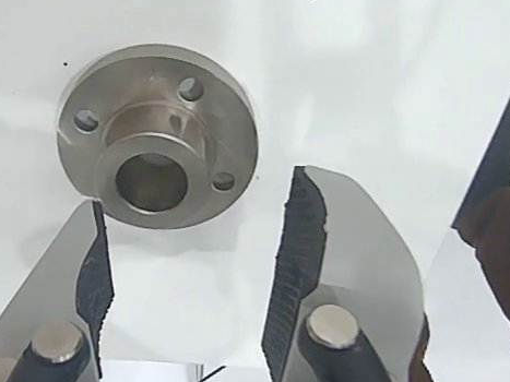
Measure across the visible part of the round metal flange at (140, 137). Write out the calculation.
Physical size ≈ 5.5 cm
Edge pixels: (56, 137), (258, 137)
Size in the image = 258 − 56 = 202 px
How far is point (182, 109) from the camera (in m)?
0.14
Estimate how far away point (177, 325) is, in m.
0.20
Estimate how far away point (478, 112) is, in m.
0.14
